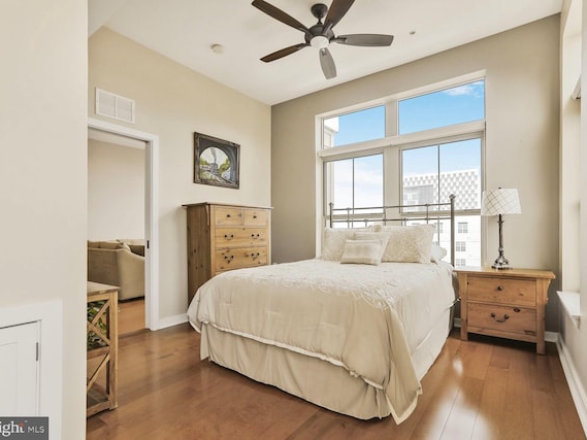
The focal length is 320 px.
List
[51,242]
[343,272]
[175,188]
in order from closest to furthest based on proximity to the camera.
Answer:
1. [51,242]
2. [343,272]
3. [175,188]

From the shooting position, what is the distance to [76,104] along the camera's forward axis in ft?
3.77

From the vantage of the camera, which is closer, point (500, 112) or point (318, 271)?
point (318, 271)

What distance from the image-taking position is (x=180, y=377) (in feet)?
7.47

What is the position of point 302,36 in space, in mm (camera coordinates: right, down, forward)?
(102, -1891, 3280)

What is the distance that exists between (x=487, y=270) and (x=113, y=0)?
368 cm

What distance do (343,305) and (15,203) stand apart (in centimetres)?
144

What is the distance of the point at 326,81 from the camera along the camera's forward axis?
4.28 metres

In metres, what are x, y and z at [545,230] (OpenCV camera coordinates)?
(2.35, 0.10, 2.86)

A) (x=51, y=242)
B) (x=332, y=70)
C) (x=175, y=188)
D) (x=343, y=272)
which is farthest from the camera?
(x=175, y=188)

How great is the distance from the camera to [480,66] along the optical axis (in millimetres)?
3265

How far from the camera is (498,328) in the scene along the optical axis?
2.70m

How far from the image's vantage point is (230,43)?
3.39m

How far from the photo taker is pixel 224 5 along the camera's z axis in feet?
9.21

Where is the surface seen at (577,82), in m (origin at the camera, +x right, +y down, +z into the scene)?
(2.23, -1.08, 2.40)

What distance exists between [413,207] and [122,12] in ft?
11.7

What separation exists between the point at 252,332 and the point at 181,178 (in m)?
2.34

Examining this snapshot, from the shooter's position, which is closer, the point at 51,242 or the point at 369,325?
the point at 51,242

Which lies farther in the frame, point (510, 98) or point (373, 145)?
point (373, 145)

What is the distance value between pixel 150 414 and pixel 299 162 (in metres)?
3.65

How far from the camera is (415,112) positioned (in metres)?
3.86

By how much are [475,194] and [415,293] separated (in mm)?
2014

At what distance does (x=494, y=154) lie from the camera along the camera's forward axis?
10.3 feet
